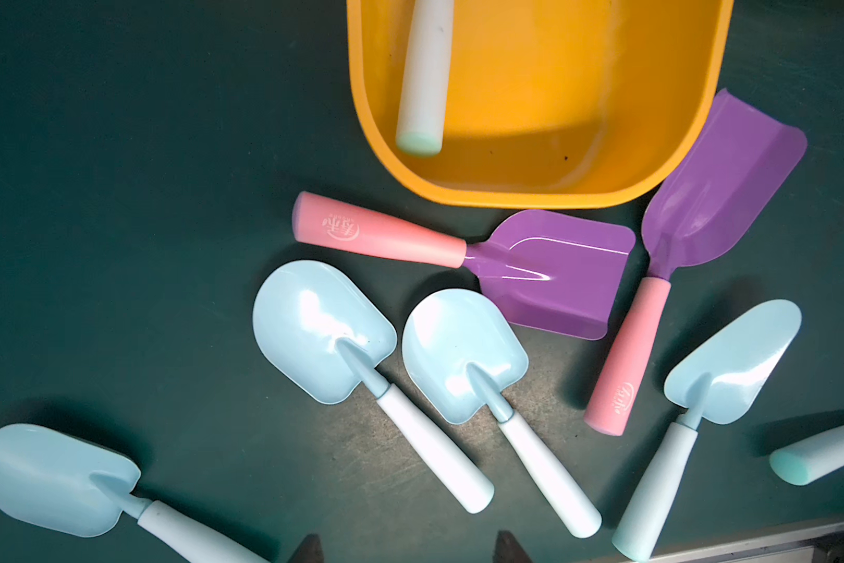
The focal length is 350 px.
Operator: To help someone find the embossed logo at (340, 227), should I tell them to look left of the light blue plastic shovel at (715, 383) in the image?
Robot: Yes.
Operator: After rotating the image 180 degrees, would the light blue plastic shovel be shown higher than the embossed logo?
Robot: Yes.
Operator: If things can only be pushed leftward in the camera's view, which of the embossed logo or the light blue plastic shovel should be pushed to widen the gap between them?
Robot: The embossed logo.
Operator: Which vertical line of a 3x3 composition grid lies closer to the yellow plastic tub at (583, 83): right or left?
Robot: Right.
